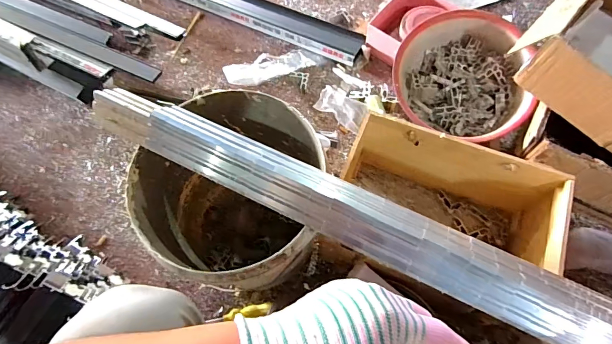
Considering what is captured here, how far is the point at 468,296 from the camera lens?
429 mm

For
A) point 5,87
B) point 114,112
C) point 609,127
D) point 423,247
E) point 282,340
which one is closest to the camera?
point 282,340

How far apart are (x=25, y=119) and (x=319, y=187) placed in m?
0.96

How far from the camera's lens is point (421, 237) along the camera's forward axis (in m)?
0.42

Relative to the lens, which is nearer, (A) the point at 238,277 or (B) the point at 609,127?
(A) the point at 238,277

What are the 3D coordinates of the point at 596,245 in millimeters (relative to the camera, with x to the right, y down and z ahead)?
(594, 151, 773)

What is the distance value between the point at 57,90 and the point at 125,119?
26.70 inches

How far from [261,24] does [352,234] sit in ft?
2.72

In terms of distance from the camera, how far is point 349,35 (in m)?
1.06

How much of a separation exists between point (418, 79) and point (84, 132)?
2.736ft

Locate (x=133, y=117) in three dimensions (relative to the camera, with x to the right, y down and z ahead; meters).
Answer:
(-0.250, -0.080, 0.549)

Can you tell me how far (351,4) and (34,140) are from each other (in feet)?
3.15

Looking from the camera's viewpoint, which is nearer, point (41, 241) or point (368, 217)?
point (368, 217)

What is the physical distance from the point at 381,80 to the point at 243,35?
428mm

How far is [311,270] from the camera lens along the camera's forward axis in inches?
31.79

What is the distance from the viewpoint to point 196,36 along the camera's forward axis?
1.11 m

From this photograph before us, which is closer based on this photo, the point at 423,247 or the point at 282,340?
the point at 282,340

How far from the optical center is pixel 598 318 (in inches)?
15.31

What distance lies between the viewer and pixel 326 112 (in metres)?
0.97

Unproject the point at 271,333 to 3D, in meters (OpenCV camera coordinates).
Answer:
(-0.023, 0.106, 0.247)

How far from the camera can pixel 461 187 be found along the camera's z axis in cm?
78.8

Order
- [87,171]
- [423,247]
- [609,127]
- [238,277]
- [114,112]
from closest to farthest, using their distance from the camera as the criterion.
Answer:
[423,247]
[238,277]
[114,112]
[609,127]
[87,171]

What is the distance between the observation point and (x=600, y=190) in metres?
0.70
